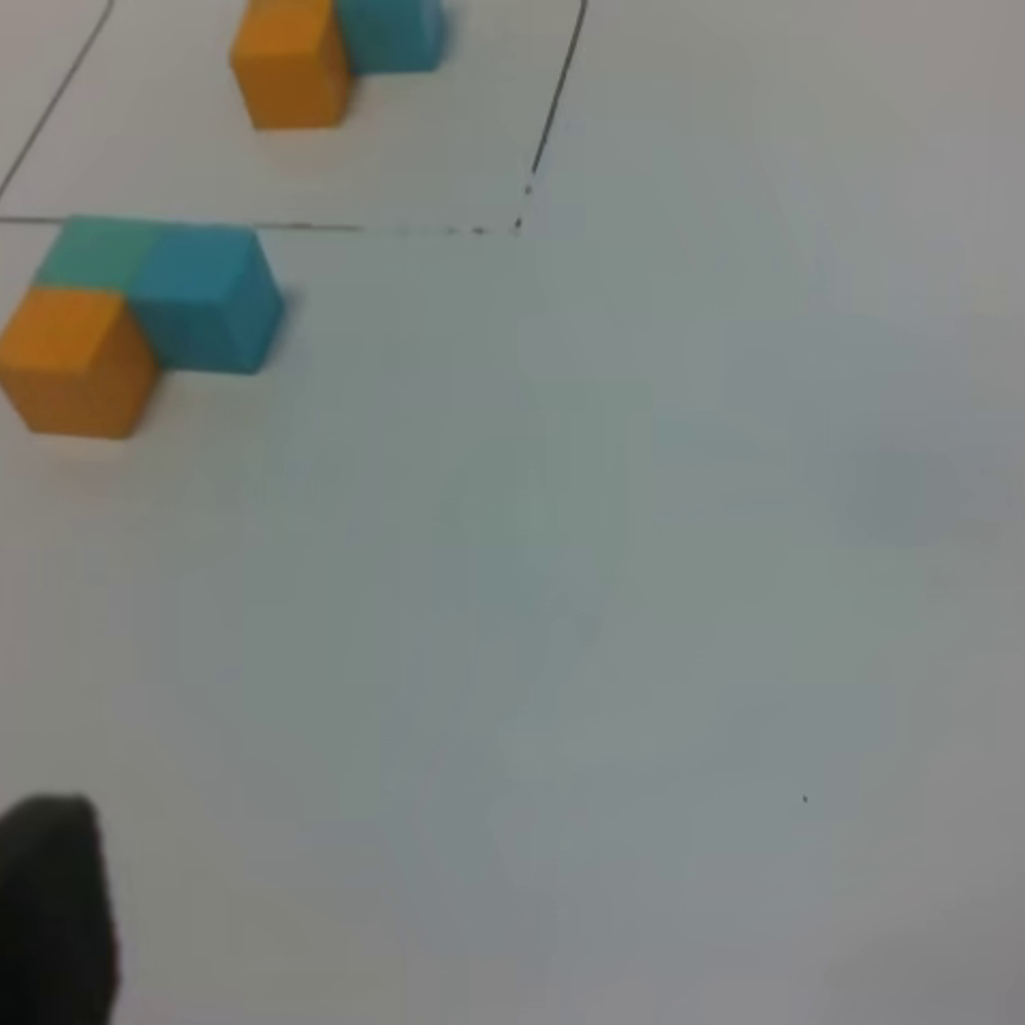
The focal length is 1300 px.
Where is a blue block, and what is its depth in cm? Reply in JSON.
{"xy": [206, 300], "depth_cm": 44.4}
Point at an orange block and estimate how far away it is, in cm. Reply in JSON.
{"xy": [73, 361], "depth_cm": 43.3}
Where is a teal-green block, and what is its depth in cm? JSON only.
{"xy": [97, 250], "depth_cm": 46.3}
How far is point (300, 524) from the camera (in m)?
0.428
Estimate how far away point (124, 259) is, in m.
0.459
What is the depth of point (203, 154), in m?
0.547
